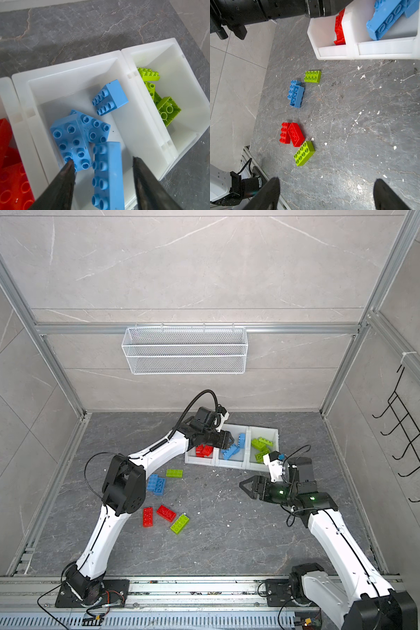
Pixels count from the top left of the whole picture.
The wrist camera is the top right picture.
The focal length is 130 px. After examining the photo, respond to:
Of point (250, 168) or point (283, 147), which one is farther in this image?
point (250, 168)

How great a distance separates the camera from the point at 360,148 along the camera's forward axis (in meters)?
0.245

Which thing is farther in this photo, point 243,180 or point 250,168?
point 250,168

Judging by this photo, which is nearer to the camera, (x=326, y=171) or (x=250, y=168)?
(x=326, y=171)

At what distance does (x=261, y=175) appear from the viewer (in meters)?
0.539

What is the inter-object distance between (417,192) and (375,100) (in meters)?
0.145

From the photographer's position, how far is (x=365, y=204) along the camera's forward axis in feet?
0.715

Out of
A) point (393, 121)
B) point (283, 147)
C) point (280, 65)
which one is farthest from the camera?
point (280, 65)

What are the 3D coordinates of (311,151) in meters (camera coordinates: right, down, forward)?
(-0.008, 0.112, 0.332)

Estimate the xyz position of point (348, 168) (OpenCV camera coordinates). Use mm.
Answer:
(68, 121, 258)

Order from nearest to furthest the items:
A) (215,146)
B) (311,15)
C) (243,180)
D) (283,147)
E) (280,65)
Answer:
1. (311,15)
2. (283,147)
3. (243,180)
4. (280,65)
5. (215,146)

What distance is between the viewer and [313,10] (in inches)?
6.25

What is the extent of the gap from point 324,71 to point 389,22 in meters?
0.186

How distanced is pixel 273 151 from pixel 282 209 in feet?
0.602

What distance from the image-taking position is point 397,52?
0.192m

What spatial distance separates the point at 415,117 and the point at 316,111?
233 millimetres

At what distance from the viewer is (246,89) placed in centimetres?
77.8

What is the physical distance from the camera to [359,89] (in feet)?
0.895

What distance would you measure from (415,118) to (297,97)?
1.023ft

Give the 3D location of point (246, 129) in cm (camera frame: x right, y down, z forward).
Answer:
(-38.7, 13.6, 79.5)

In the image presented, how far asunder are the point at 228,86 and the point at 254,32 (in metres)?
0.313

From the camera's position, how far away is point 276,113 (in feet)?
1.814

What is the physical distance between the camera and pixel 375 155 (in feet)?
0.726
